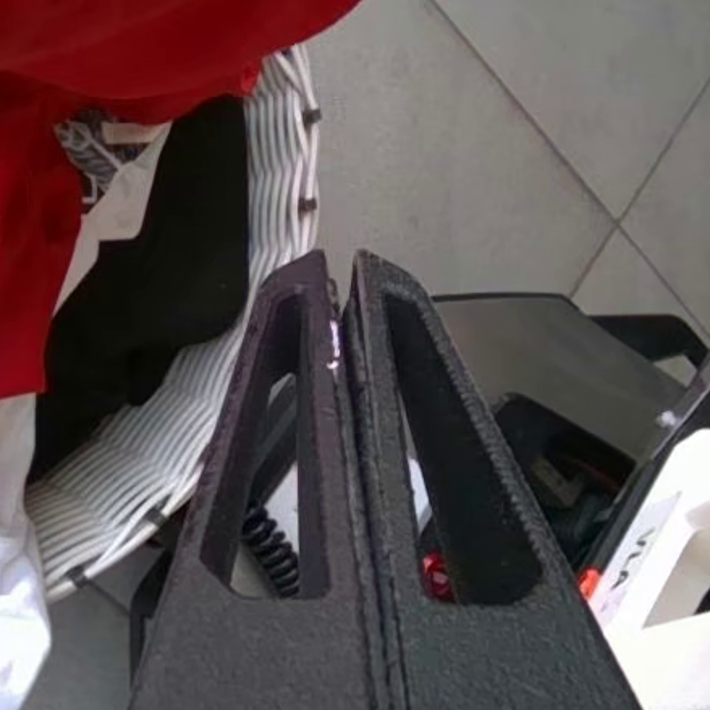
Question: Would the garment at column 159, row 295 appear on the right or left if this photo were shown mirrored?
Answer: right

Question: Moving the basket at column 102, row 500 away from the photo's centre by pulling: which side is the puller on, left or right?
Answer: left

